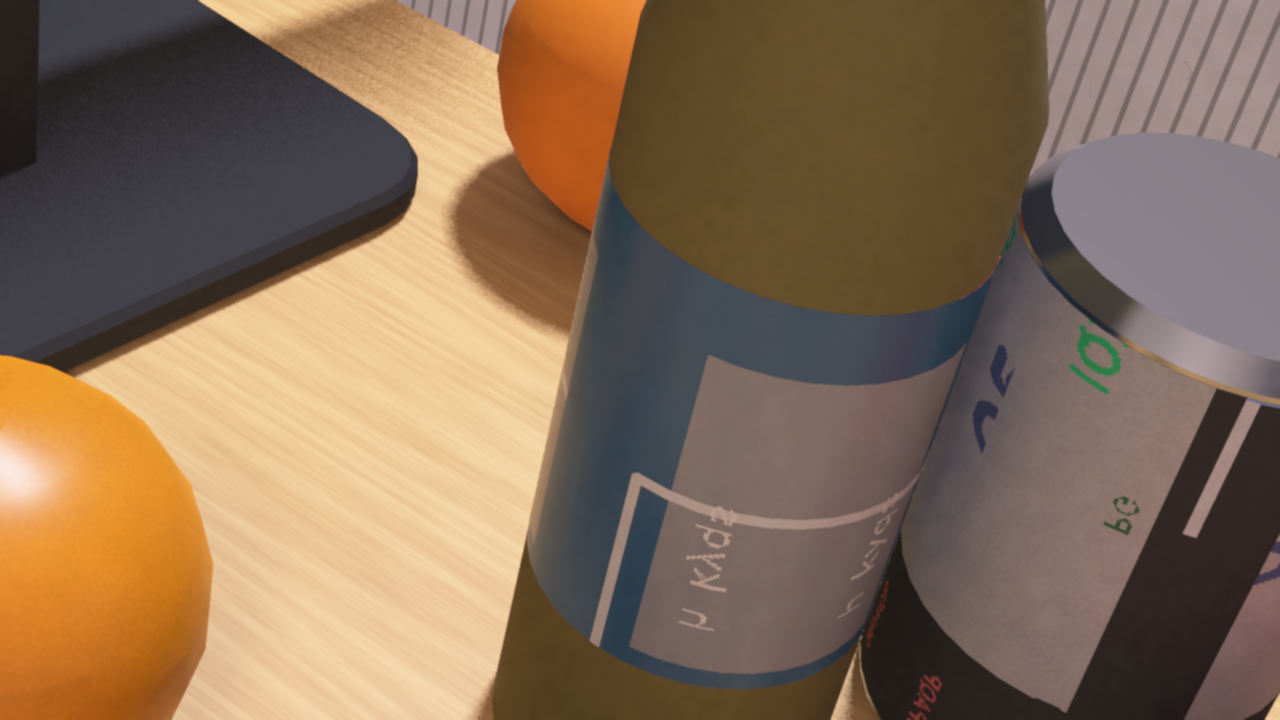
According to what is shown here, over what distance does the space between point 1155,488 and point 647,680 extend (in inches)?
3.36

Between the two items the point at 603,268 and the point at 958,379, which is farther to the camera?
the point at 958,379

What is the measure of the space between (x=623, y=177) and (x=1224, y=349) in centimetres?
9.3

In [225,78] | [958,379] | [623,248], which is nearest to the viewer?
[623,248]

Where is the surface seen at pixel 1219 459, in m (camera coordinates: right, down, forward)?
(0.088, 0.015, 0.310)

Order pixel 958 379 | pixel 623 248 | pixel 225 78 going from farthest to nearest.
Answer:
pixel 225 78 → pixel 958 379 → pixel 623 248

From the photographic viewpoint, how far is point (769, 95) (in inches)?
10.51

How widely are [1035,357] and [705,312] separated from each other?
65 millimetres

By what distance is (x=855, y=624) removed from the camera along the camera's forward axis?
1.093ft

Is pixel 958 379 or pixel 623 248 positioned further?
pixel 958 379

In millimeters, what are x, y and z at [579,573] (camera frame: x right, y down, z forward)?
(-10, 34, 324)

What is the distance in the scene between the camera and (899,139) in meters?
0.267

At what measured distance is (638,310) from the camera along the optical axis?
29.4 centimetres

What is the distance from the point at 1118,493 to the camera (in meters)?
0.319

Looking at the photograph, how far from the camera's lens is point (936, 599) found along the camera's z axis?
35.6cm

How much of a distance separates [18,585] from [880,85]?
138 mm

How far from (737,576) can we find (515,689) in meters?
0.059

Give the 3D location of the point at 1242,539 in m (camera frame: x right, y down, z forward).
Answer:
(0.094, 0.028, 0.319)

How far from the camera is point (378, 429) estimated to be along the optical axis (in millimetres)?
422

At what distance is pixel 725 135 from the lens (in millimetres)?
271

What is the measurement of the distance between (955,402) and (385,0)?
273mm

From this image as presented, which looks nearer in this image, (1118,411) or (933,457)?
(1118,411)

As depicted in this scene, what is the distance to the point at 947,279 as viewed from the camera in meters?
0.285
